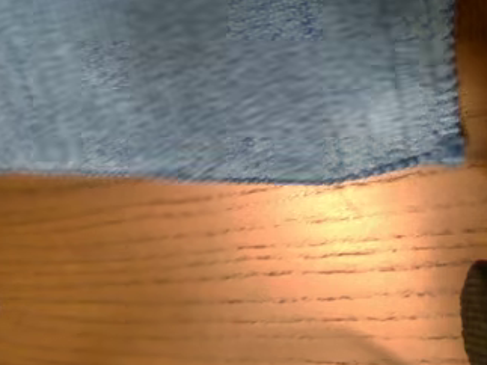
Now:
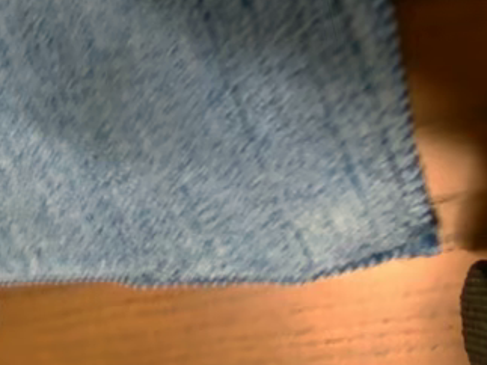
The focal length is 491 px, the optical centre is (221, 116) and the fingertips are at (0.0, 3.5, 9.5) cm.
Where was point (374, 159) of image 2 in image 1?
[418, 63]
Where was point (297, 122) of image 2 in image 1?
[354, 20]
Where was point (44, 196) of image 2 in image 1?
[97, 85]
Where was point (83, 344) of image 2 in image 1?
[103, 245]
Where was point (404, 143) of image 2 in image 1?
[446, 53]
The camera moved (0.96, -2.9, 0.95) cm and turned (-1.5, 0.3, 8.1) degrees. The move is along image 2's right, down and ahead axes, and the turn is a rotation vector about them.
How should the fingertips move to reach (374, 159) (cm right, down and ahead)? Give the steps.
In image 1: (418, 63)
Lens distortion: small
Without the rotation = (418, 63) rotated by (1.5, -0.3, -8.1) degrees = (405, 23)
Shift in y = 23 − 159 = -136 px
Pixels from centre = 23 − 116 = -93 px
Depth = (focal length × move down − pixels from centre × move ahead) / shift = (491 × (-2.9) − (-93) × 0.95) / (-136) = (-1423.9 − (-88.35)) / (-136) = -1335.55 / (-136) = 9.8 cm
Right of the camera = (x − centre x) × depth / focal length = (374 − 221) × 9.8 / 491 = 3.1 cm
Down from the camera = (y − centre y) × depth / focal length = (159 − 116) × 9.8 / 491 = 0.9 cm
Offset = (right, down, depth) − fingertips = (3.1, 0.9, 9.8) − (0.0, 3.5, 9.5) = (3.1, -2.6, 0.3) cm
Would the fingertips close on that exact spot? no
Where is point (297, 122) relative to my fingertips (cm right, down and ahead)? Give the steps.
In image 1: (354, 20)
Lens distortion: small
Without the rotation = (354, 20) rotated by (1.5, -0.3, -8.1) degrees = (336, -11)
Shift in y = -11 − 122 = -133 px
Pixels from centre = -11 − 116 = -127 px
Depth = (focal length × move down − pixels from centre × move ahead) / shift = (491 × (-2.9) − (-127) × 0.95) / (-133) = (-1423.9 − (-120.65)) / (-133) = -1303.25 / (-133) = 9.8 cm
Right of the camera = (x − centre x) × depth / focal length = (297 − 221) × 9.8 / 491 = 1.5 cm
Down from the camera = (y − centre y) × depth / focal length = (122 − 116) × 9.8 / 491 = 0.1 cm
Offset = (right, down, depth) − fingertips = (1.5, 0.1, 9.8) − (0.0, 3.5, 9.5) = (1.5, -3.4, 0.3) cm
Would the fingertips close on that exact spot? no
